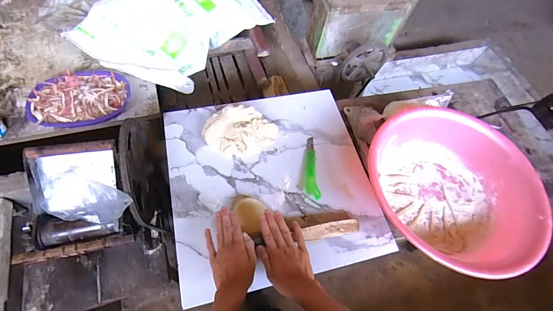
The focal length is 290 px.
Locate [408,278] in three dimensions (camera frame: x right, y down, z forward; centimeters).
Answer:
(70.1, 65.1, 153.7)

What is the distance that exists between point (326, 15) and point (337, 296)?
1255 millimetres

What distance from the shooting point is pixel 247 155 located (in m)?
0.755

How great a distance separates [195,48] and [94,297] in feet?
2.866

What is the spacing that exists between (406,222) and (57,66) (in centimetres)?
131.5

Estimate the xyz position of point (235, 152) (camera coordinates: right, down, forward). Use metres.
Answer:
(-0.107, -0.007, 0.758)

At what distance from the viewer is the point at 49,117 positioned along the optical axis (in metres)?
0.919

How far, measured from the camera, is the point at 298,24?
197.3 cm

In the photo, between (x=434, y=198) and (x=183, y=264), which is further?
(x=434, y=198)

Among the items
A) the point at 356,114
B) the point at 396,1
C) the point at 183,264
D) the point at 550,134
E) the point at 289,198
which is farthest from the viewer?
the point at 550,134

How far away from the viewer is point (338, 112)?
0.876m

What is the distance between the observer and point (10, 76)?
41.41 inches

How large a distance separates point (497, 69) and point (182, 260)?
2.682 meters

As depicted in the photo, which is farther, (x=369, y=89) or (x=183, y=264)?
(x=369, y=89)

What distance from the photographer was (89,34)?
1.004 meters

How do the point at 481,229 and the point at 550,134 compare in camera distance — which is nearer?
the point at 481,229

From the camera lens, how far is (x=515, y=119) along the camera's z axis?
969 mm

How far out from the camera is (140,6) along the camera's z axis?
104.6 centimetres

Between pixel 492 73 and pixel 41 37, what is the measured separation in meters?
2.893

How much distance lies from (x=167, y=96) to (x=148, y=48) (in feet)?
0.726

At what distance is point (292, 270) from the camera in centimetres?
56.4

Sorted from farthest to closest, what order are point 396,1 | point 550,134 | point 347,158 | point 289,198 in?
point 550,134 → point 396,1 → point 347,158 → point 289,198

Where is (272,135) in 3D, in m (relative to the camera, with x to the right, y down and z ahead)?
(-0.010, -0.054, 0.800)
